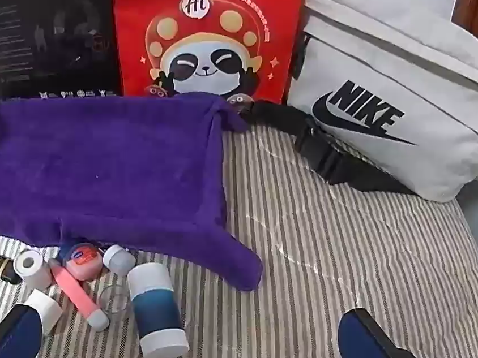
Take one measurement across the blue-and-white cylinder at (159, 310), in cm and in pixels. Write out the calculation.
Real size: about 3.5 cm
Edge pixels: (134, 317), (177, 306)
Size in the image = sqrt((177 - 134)^2 + (317 - 306)^2) = 44 px
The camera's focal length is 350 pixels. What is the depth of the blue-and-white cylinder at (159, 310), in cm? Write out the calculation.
Depth = focal length * real size / size in the image = 350 * 3.5 / 44 = 27.8 cm
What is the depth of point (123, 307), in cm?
29.0
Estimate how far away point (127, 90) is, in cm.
46.3
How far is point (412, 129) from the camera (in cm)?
33.2
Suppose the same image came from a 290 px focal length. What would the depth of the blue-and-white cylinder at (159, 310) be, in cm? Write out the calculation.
Depth = focal length * real size / size in the image = 290 * 3.5 / 44 = 23.1 cm
